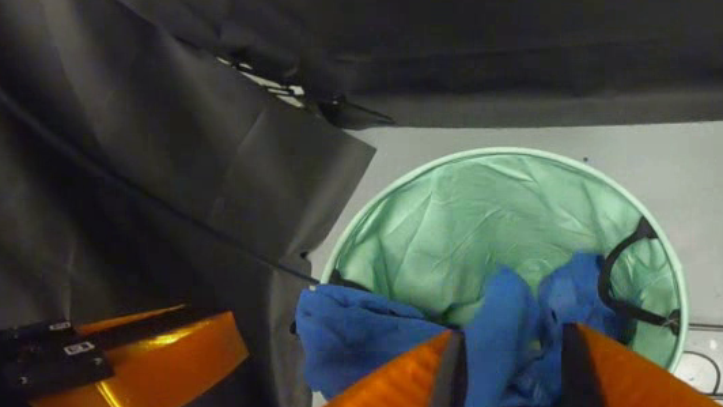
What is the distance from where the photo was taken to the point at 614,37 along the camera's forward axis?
0.68 meters

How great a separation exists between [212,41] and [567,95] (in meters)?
0.83

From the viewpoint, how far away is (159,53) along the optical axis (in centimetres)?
86.1

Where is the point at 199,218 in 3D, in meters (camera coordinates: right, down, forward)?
(-0.406, 0.050, 1.026)

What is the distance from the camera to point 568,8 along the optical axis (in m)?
0.64

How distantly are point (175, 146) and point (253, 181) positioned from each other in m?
0.22

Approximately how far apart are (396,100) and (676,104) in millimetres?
696

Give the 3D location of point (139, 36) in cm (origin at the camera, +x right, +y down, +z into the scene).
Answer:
(-52.7, -37.7, 81.4)

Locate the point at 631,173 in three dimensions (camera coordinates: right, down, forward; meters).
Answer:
(0.708, -0.079, 0.991)

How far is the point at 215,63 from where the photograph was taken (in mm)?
933

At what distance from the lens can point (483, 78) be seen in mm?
887

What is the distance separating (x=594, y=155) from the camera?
3.487ft

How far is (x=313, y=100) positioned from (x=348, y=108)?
0.305 ft

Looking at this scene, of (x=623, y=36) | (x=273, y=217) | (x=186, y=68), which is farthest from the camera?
(x=273, y=217)

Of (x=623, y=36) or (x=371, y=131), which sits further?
(x=371, y=131)

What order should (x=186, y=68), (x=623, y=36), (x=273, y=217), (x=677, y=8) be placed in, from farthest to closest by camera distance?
1. (x=273, y=217)
2. (x=186, y=68)
3. (x=623, y=36)
4. (x=677, y=8)

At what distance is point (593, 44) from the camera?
0.72 m

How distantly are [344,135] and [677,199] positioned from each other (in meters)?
0.91

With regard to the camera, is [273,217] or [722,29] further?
[273,217]

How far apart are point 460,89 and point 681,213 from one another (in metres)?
0.68

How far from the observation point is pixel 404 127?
1.14 meters

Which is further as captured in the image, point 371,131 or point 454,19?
point 371,131

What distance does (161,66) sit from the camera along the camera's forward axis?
876 millimetres
